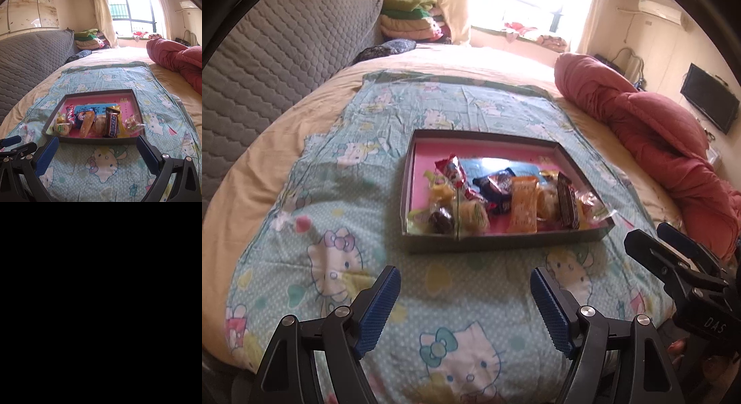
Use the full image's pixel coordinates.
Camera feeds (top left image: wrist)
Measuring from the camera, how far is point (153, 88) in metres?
0.425

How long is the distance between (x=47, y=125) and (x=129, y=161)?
279 millimetres

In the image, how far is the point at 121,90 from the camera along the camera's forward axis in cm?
38.7

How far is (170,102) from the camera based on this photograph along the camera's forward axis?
323 mm

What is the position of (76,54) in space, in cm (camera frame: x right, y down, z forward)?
(-44.8, -87.5, 156.9)

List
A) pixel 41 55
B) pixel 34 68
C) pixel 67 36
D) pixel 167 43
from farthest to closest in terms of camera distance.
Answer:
pixel 67 36, pixel 41 55, pixel 34 68, pixel 167 43

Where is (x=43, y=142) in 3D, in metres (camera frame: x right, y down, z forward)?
(-0.185, 0.130, 0.247)

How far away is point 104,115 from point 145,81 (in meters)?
0.357

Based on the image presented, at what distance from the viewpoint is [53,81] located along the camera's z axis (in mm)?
672

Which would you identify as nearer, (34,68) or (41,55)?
(34,68)

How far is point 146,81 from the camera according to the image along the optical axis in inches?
19.20

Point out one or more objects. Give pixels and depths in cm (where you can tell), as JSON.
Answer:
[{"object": "grey quilted headboard", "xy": [13, 70]}, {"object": "brown chocolate bar", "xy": [111, 122], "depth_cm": 23.3}]

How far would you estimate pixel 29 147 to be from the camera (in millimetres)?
113

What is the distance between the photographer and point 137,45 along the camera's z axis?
7.722ft

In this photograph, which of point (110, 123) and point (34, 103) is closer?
point (110, 123)

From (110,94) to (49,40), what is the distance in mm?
1126

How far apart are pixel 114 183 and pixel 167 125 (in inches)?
9.17

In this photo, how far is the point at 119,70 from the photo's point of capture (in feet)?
2.073
